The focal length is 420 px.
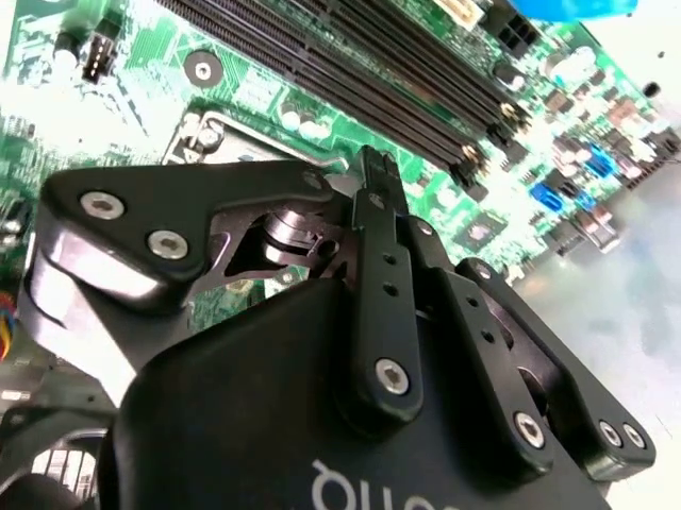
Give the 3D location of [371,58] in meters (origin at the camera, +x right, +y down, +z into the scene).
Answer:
(0.011, -0.065, 0.141)

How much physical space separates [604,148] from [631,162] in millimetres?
13

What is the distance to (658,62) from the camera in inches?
6.44

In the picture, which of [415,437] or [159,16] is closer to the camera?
[415,437]

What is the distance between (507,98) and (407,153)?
0.04m

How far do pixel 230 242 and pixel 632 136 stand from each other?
0.600 ft

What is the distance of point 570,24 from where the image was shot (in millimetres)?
146

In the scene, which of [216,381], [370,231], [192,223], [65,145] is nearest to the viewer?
[216,381]

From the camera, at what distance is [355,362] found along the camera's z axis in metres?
0.07

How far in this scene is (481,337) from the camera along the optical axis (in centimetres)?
8.9

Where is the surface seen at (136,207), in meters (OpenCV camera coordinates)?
(-0.037, -0.008, 0.077)

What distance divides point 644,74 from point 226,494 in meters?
0.20

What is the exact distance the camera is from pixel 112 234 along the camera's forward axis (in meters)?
0.07

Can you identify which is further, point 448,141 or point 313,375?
point 448,141

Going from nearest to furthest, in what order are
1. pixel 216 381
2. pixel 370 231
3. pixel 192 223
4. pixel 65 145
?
pixel 216 381 < pixel 192 223 < pixel 370 231 < pixel 65 145

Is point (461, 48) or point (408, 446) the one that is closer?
point (408, 446)

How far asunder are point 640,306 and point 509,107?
0.12 meters

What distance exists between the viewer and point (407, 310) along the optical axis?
0.285 feet

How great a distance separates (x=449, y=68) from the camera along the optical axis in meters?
0.14

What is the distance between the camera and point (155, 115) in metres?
0.14

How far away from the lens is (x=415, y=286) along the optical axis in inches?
4.55

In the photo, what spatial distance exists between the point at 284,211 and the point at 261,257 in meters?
0.01

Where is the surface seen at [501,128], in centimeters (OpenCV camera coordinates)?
(6.2, -4.8, 15.9)
